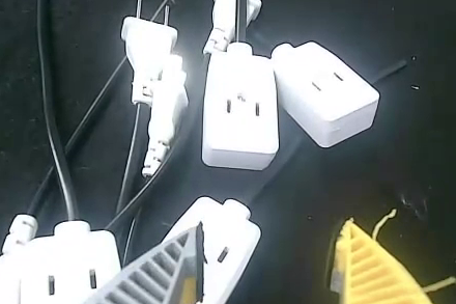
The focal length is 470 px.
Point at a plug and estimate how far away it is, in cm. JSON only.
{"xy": [332, 103], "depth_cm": 20.2}
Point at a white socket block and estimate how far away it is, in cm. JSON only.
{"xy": [231, 235], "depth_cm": 17.1}
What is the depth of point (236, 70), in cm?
21.0
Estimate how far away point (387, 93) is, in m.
0.247
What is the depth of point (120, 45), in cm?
23.2
